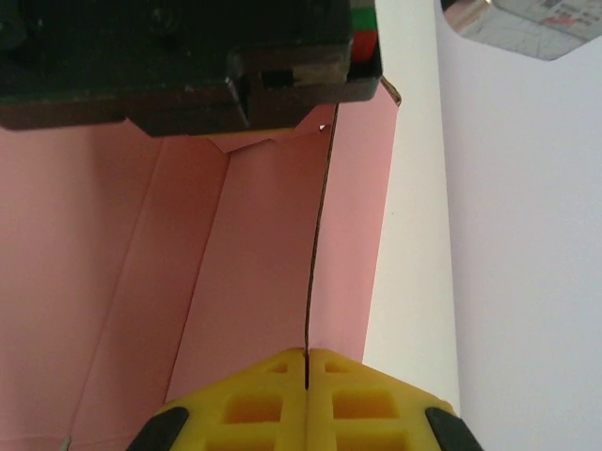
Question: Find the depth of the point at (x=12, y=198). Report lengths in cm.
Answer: 12

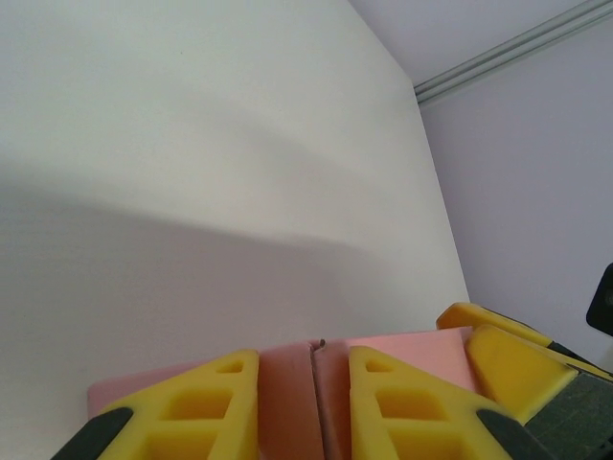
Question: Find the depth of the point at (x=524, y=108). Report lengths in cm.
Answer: 70

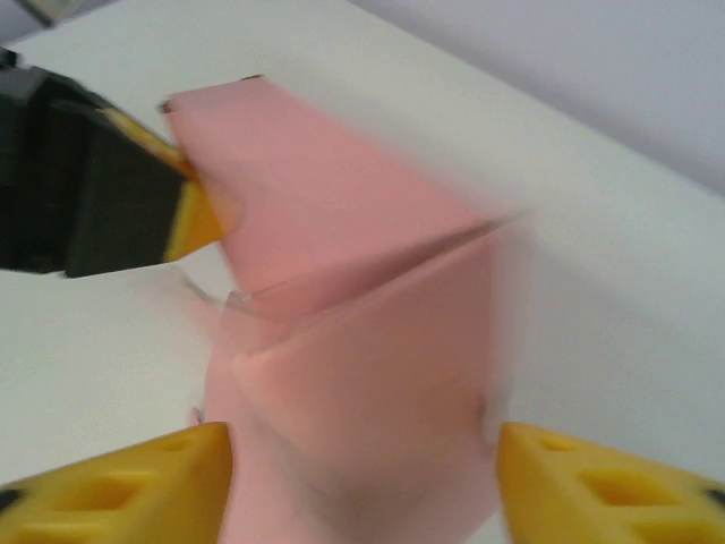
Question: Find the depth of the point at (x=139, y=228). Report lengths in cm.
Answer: 17

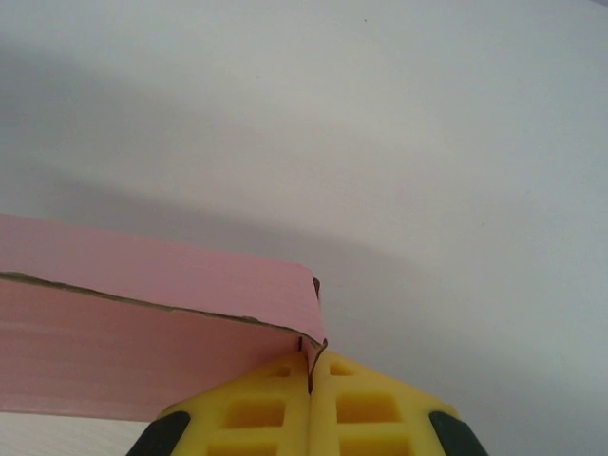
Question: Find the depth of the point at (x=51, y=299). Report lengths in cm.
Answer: 8

